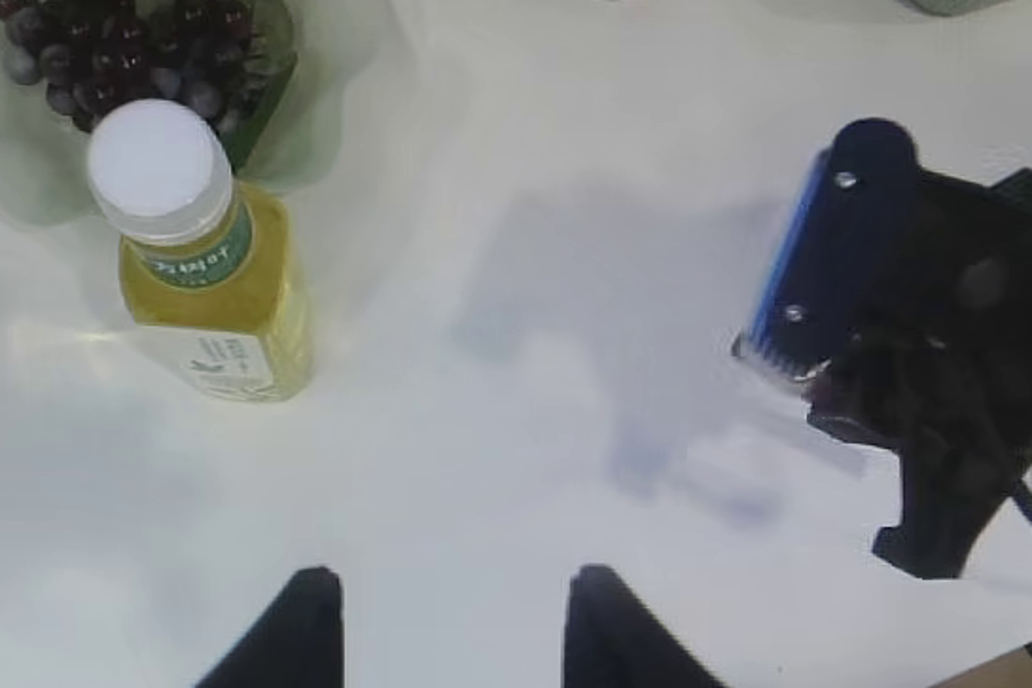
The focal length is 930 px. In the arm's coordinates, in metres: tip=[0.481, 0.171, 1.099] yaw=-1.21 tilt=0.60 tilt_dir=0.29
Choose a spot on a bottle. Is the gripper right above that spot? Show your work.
Bottle: at (201, 266)
Where the gripper would land: (411, 608)
Error right in the picture ≈ -0.074 m
Error up in the picture ≈ 0.111 m
Picture right, in the arm's axes = (cos(yaw), sin(yaw)) = (cos(-1.21), sin(-1.21)) = (0.353, -0.936)
Picture up, in the arm's axes = (-sin(yaw), cos(yaw)) = (0.936, 0.353)
Move = error right × picture right + error up × picture up = -0.074 × (0.353, -0.936) + 0.111 × (0.936, 0.353) = (0.078, 0.108) m
Goal = tip + move = (0.481, 0.171) + (0.078, 0.108) = (0.559, 0.279) m
Length of the move = √(0.078² + 0.108²) = 0.133 m
Lined up (within 0.02 m)? 0.133 ≥ 0.02, so no
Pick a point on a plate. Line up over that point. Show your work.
Plate: at (334, 105)
Where the gripper would land: (411, 608)
Error right in the picture ≈ -0.042 m
Error up in the picture ≈ 0.240 m
Picture right, in the arm's axes = (cos(yaw), sin(yaw)) = (cos(-1.21), sin(-1.21)) = (0.353, -0.936)
Picture up, in the arm's axes = (-sin(yaw), cos(yaw)) = (0.936, 0.353)
Move = error right × picture right + error up × picture up = -0.042 × (0.353, -0.936) + 0.240 × (0.936, 0.353) = (0.210, 0.124) m
Goal = tip + move = (0.481, 0.171) + (0.210, 0.124) = (0.691, 0.295) m
Length of the move = √(0.210² + 0.124²) = 0.244 m
Already lined up (within 0.02 m)? 0.244 ≥ 0.02, so no
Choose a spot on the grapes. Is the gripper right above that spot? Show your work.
Grapes: at (116, 38)
Where the gripper would land: (411, 608)
Error right in the picture ≈ -0.147 m
Error up in the picture ≈ 0.265 m
Picture right, in the arm's axes = (cos(yaw), sin(yaw)) = (cos(-1.21), sin(-1.21)) = (0.353, -0.936)
Picture up, in the arm's axes = (-sin(yaw), cos(yaw)) = (0.936, 0.353)
Move = error right × picture right + error up × picture up = -0.147 × (0.353, -0.936) + 0.265 × (0.936, 0.353) = (0.196, 0.231) m
Goal = tip + move = (0.481, 0.171) + (0.196, 0.231) = (0.677, 0.402) m
Length of the move = √(0.196² + 0.231²) = 0.303 m
Lined up (within 0.02 m)? 0.303 ≥ 0.02, so no
